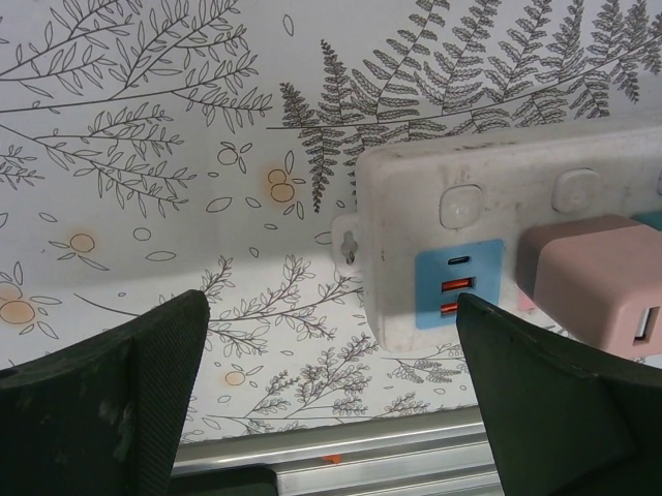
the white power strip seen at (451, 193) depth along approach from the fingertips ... 0.02 m
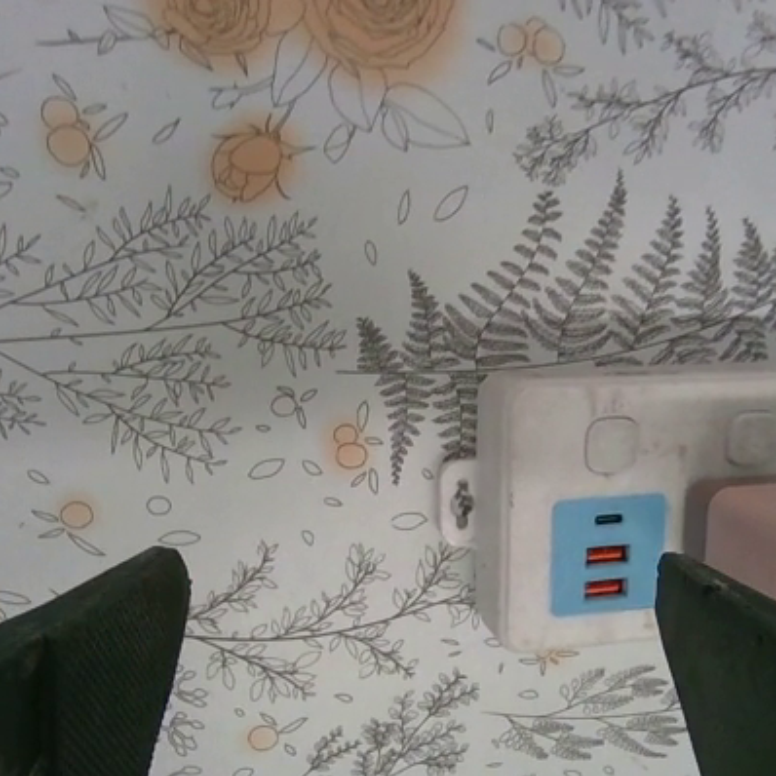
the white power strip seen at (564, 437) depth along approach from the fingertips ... 0.06 m
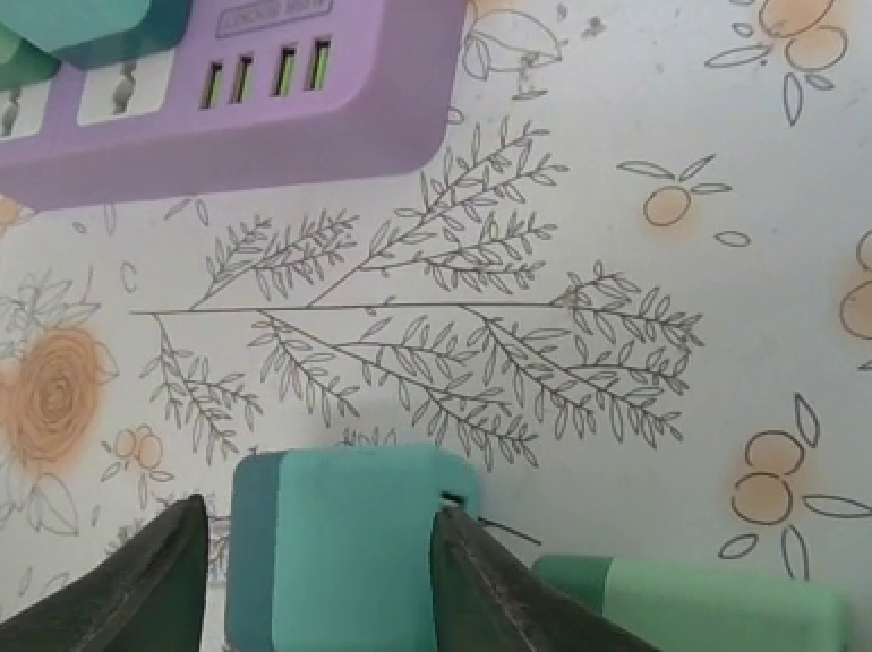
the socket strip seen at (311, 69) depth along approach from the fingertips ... 0.10 m
